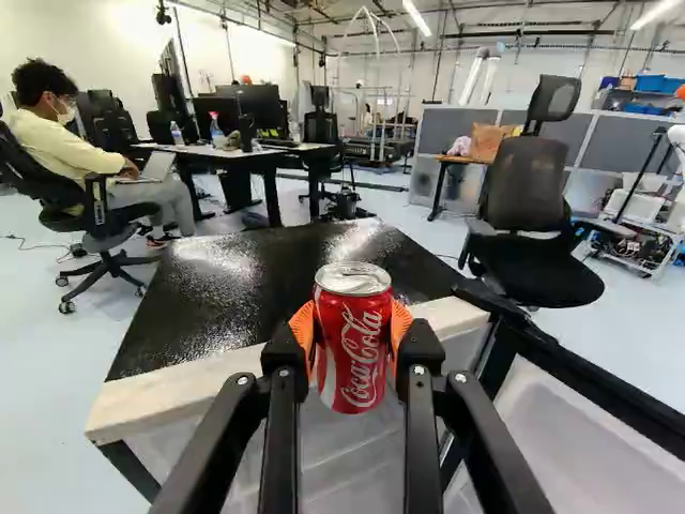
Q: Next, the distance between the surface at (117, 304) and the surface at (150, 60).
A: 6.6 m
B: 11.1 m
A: A: 6.6 m
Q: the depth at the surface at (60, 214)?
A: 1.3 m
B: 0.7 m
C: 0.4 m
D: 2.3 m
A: A: 1.3 m
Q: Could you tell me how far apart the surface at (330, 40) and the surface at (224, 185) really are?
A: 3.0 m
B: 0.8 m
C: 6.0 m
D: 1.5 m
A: C: 6.0 m
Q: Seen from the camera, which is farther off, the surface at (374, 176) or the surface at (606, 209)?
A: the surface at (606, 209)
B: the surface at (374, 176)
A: B: the surface at (374, 176)
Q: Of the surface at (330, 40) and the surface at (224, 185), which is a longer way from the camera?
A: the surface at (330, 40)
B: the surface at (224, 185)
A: A: the surface at (330, 40)
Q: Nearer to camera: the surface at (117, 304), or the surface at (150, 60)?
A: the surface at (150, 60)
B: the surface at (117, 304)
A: B: the surface at (117, 304)
